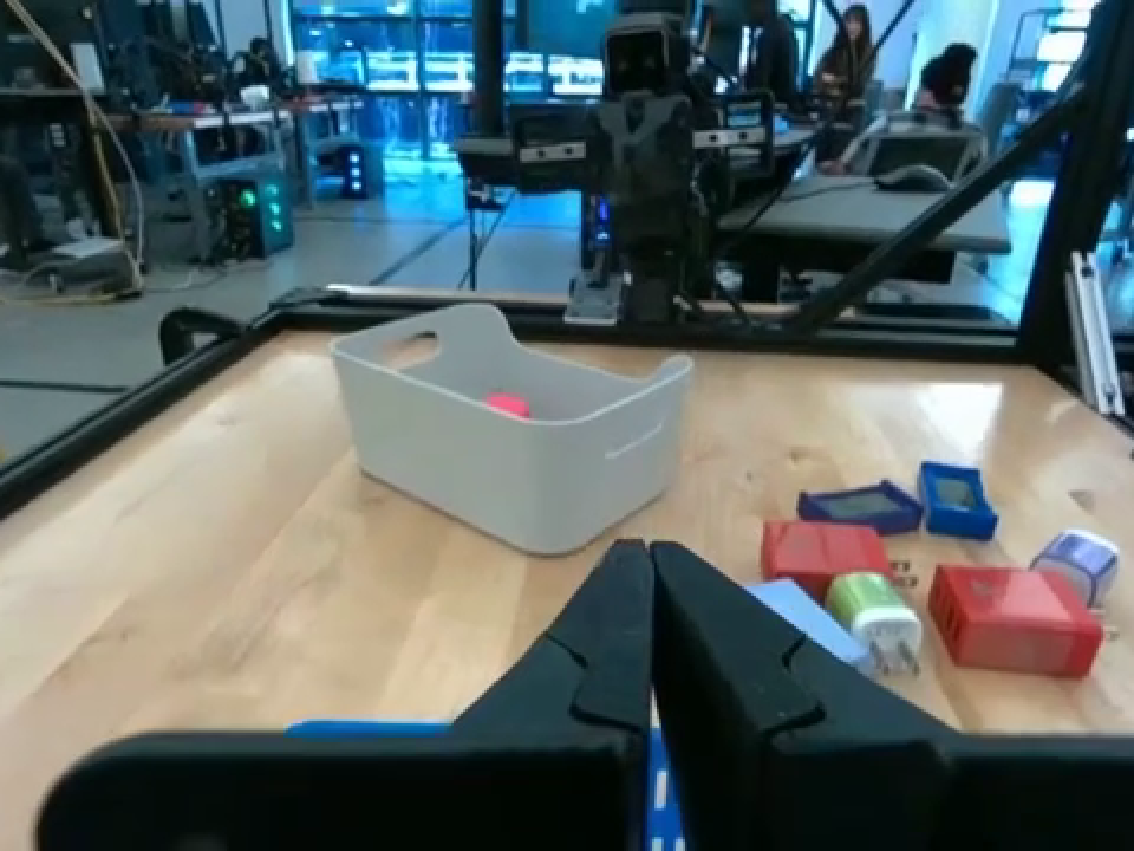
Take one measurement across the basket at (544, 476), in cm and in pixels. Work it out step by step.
Actual size ≈ 21.2 cm
Opposite edges: (340, 385), (674, 471)
Size in the image = √((674 - 340)² + (471 - 385)²) = 345 px
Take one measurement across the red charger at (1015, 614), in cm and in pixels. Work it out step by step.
Actual size ≈ 4.9 cm
Opposite edges: (1009, 671), (1021, 570)
Size in the image = √((1021 - 1009)² + (671 - 570)²) = 102 px
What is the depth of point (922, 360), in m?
0.74
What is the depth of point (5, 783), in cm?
27.7
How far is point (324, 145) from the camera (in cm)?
518.9
